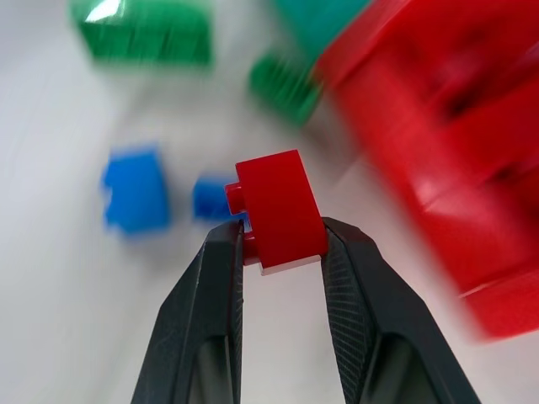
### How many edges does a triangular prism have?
Nine

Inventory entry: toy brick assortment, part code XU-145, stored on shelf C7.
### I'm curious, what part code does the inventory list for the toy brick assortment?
XU-145

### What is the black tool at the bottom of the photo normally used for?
Grasping and holding objects

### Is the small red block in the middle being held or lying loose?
Being held

### Quick check: width of the red block @ (280, 213)? Answer in a sentence.
The red block @ (280, 213) is roughly 2.0 cm across.

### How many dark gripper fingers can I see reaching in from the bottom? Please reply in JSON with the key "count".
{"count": 2}

